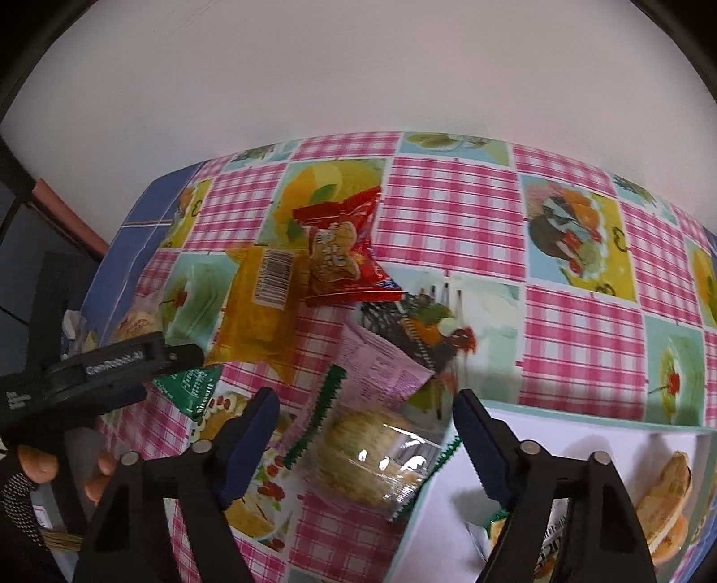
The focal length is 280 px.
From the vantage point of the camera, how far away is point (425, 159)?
23.6 cm

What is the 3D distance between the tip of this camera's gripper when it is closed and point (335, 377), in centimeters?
1.6

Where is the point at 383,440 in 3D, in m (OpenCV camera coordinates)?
(0.009, 0.057, 0.117)

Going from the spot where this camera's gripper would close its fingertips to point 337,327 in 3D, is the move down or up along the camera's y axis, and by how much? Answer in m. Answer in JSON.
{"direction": "up", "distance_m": 0.028}

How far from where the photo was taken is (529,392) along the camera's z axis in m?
0.154

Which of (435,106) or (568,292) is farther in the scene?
(435,106)

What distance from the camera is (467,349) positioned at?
0.571ft

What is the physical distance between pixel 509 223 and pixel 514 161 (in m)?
0.087

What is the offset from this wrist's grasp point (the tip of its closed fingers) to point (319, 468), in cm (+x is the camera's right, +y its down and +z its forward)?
(-2.2, 3.9, -1.0)

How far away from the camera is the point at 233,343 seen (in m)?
0.169

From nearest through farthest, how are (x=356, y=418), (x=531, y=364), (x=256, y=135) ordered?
(x=356, y=418) → (x=531, y=364) → (x=256, y=135)

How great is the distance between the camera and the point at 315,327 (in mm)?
204

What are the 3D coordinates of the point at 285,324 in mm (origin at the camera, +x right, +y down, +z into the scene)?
(-53, 6, 184)

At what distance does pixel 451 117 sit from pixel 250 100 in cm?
25.0

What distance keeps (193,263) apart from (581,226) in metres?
0.400

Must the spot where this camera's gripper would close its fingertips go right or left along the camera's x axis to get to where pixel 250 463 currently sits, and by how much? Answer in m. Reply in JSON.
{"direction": "left", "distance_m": 0.039}

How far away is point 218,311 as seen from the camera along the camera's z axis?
234 mm

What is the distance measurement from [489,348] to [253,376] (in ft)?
0.574

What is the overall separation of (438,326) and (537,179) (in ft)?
0.597

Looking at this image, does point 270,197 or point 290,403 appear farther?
point 270,197

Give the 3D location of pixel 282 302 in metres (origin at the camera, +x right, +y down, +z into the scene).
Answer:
(-0.054, -0.009, 0.180)

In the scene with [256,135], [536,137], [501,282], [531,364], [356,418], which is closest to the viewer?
[356,418]

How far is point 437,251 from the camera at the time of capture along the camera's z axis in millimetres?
204

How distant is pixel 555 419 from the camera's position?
137 millimetres

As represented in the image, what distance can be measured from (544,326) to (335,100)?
0.310 metres

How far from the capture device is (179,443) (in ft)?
0.626

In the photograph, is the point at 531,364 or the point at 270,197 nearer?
the point at 531,364
